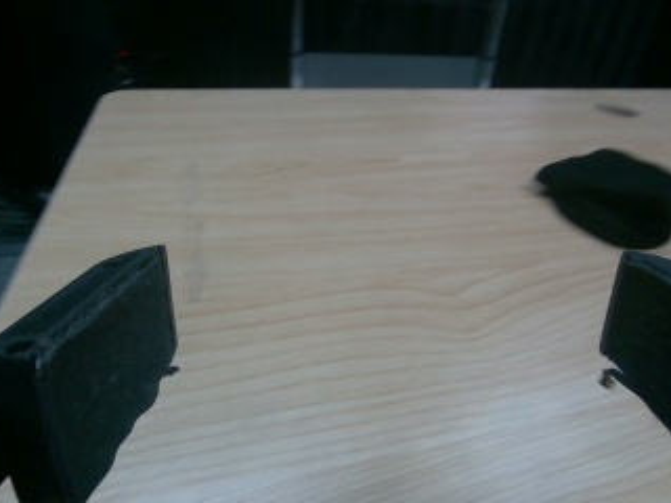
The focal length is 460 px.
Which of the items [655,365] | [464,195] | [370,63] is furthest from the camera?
[370,63]

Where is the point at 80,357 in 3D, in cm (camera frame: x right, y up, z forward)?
(-3.4, -1.4, 6.2)

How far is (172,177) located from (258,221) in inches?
3.30

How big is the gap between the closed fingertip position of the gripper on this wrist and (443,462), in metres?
0.076

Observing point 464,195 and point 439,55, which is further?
point 439,55

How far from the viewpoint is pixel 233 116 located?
0.421 m

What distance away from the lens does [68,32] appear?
888mm

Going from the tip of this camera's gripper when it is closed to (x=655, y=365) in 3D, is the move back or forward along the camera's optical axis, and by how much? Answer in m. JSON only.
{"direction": "back", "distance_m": 0.035}

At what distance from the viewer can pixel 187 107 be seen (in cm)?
43.1

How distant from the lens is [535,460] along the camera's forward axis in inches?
5.99

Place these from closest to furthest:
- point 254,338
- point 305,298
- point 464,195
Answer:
point 254,338 → point 305,298 → point 464,195

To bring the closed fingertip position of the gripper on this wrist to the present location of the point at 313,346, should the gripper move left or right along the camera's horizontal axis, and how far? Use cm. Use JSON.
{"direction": "left", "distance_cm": 2.1}

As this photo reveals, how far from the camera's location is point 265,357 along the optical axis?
0.602 ft

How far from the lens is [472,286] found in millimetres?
230

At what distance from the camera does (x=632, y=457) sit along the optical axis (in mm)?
155

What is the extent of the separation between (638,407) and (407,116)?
348mm

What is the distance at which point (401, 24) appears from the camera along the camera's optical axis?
1.433m

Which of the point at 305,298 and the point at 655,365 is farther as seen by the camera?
the point at 305,298

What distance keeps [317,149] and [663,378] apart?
1.041ft

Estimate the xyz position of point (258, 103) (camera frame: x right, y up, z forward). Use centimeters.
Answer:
(-7.7, 14.8, 45.8)

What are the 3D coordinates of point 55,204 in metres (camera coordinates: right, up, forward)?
(-0.167, 0.028, 0.273)

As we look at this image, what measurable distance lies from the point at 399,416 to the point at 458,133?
0.322 metres

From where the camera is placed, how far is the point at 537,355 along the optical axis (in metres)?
0.193

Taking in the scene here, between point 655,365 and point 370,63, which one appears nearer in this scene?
point 655,365

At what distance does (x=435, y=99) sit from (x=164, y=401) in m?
0.450

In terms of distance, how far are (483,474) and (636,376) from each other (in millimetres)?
83

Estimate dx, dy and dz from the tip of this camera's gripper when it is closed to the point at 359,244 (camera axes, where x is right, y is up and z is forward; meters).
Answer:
(0.001, 0.012, 0.142)
